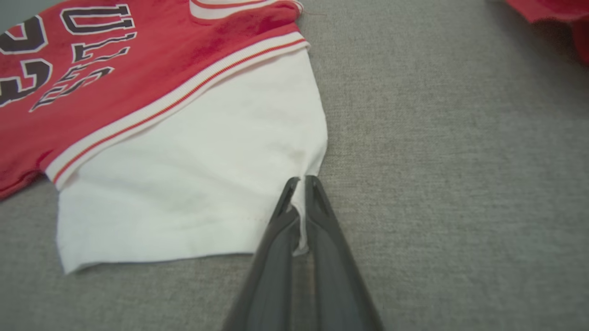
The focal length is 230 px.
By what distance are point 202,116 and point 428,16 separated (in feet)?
0.561

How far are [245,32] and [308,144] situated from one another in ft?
0.333

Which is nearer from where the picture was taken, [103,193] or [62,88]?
[103,193]

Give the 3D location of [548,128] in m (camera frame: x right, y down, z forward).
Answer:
(0.116, -0.017, 0.098)

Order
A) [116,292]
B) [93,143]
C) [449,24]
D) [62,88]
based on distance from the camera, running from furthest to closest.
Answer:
[62,88] > [449,24] > [93,143] > [116,292]

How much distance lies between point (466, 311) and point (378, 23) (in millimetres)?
176

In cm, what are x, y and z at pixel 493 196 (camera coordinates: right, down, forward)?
(7.8, 1.2, 8.7)

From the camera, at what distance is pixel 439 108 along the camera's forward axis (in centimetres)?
11.2

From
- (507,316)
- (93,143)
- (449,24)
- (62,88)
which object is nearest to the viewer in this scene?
(507,316)

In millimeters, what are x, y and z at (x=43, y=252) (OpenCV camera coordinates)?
(-122, 43, 105)

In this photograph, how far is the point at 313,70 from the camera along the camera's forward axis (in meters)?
0.141

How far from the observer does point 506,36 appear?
136 mm

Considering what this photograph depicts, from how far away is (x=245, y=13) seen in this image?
0.500ft

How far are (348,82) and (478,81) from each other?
0.224ft

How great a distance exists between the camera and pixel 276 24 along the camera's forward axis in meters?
0.156

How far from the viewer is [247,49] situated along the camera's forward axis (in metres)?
0.144

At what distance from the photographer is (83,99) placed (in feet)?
0.501

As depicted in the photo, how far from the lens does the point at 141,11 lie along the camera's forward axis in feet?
0.721

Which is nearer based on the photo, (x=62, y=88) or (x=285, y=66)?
(x=285, y=66)

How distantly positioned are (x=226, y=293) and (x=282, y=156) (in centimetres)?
6.0

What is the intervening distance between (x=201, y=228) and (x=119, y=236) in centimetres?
3.8

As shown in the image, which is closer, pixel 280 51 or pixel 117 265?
pixel 117 265

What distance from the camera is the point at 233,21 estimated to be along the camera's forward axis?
151 millimetres
